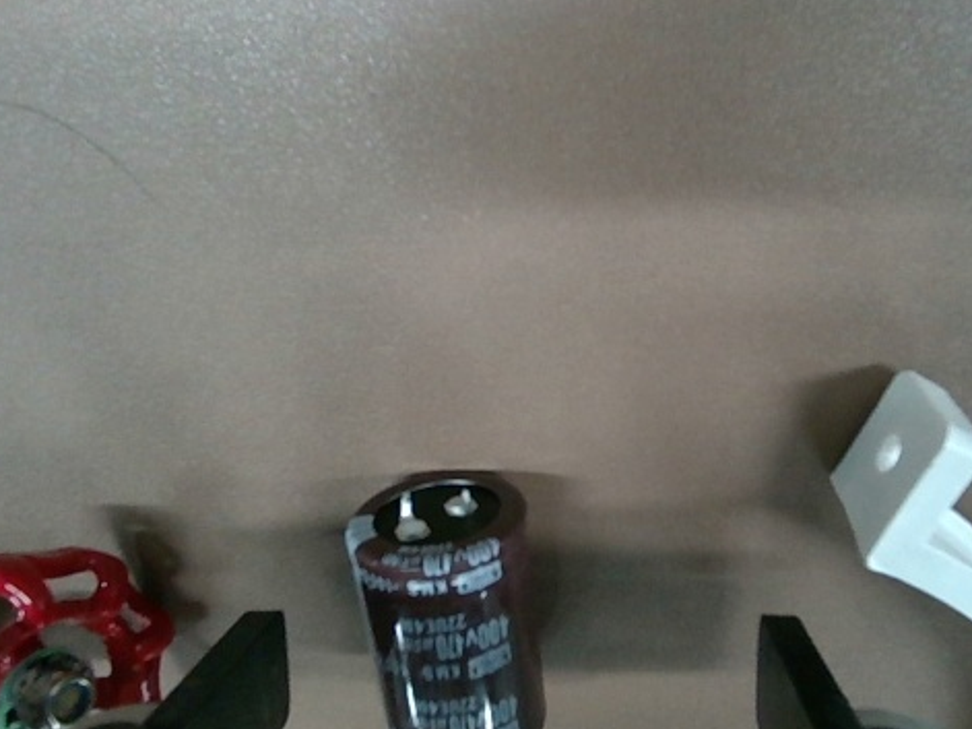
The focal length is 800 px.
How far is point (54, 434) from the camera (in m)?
0.151
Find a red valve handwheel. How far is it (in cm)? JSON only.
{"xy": [36, 645], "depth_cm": 13.1}
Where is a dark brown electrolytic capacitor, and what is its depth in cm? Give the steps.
Location: (446, 626)
Opposite edges: (371, 635), (533, 619)
Span in pixels = √((533 - 371)² + (635 - 619)²) = 163 px
Actual span ≈ 2.7 cm
Distance = focal length · actual span / span in pixels = 800 · 2.7 / 163 = 13.3 cm
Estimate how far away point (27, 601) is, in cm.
13.1
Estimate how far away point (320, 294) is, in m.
0.139
